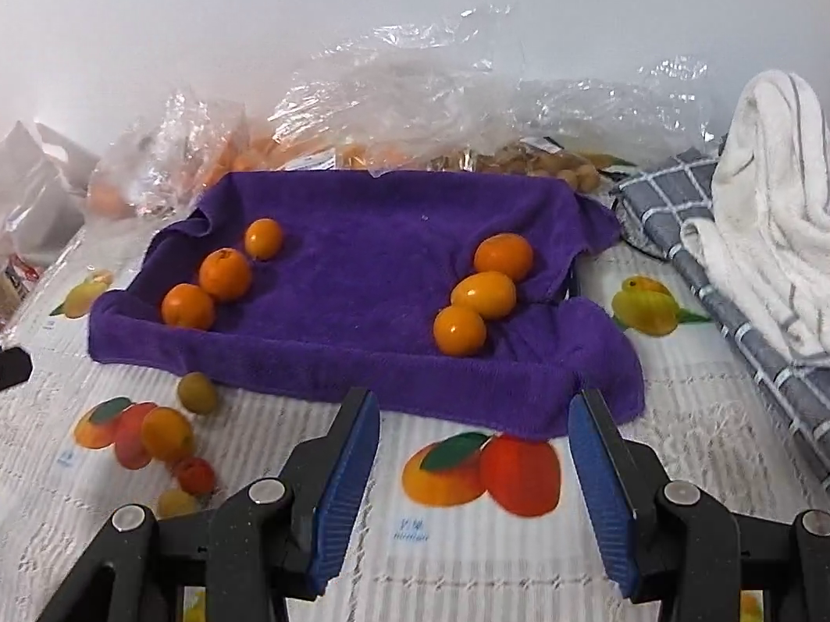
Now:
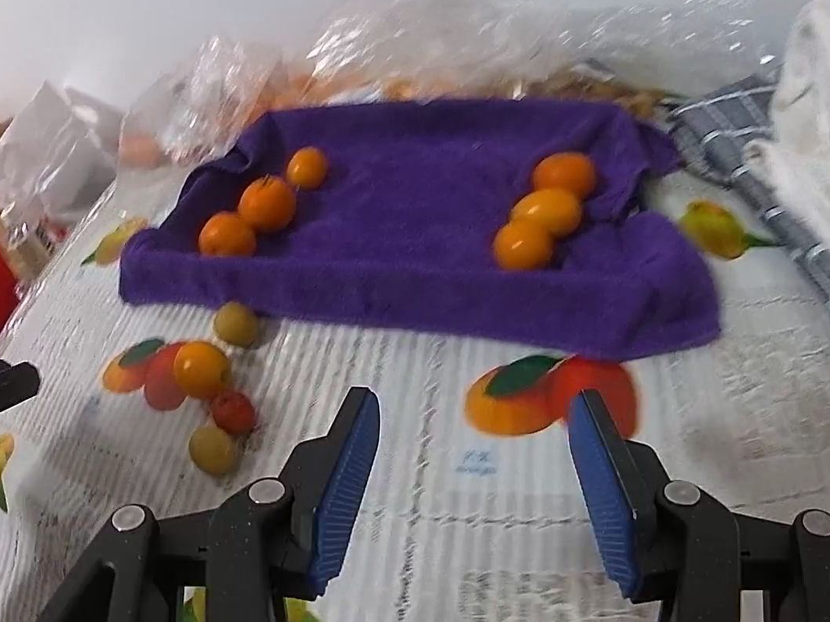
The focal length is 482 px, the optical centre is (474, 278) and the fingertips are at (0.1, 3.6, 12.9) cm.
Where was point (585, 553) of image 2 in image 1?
[508, 611]
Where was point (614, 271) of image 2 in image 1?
[544, 356]
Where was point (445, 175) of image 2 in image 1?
[393, 250]
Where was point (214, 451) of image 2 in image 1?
[180, 509]
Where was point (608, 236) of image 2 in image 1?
[542, 317]
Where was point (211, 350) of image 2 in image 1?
[174, 414]
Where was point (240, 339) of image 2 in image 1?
[200, 407]
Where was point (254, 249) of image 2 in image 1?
[212, 319]
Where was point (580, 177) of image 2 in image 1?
[518, 260]
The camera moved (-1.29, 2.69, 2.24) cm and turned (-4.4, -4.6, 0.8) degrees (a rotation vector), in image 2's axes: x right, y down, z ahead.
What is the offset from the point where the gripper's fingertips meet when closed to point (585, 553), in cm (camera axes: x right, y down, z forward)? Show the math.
In image 1: (508, 611)
Lens distortion: too large to triangulate
Depth ~ 16.8 cm
Right of the camera ~ 4.5 cm
Down from the camera ~ 11.1 cm
Offset = (right, down, depth) - fingertips = (4.5, 11.1, 16.8) - (0.1, 3.6, 12.9) = (4.4, 7.5, 3.9) cm
Between the fingers? no
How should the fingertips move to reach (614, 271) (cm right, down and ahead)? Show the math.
In image 1: (544, 356)
Lens distortion: small
Corrected for the turn = (544, 356) rotated by (4.4, 4.6, -0.8) degrees = (584, 318)
Disparity in y = 318 - 271 = 47 px
Pixels from centre = 318 - 278 = 40 px
Depth = (focal length * move down - pixels from centre * move ahead) / disparity = (482 * 2.69 - 40 * 2.24) / 47 = (1296.58 - 89.6) / 47 = 1206.98 / 47 = 25.7 cm
Right of the camera ~ 7.7 cm
Down from the camera ~ -0.3 cm
Offset = (right, down, depth) - fingertips = (7.7, -0.3, 25.7) - (0.1, 3.6, 12.9) = (7.6, -3.9, 12.8) cm
Between the fingers? no
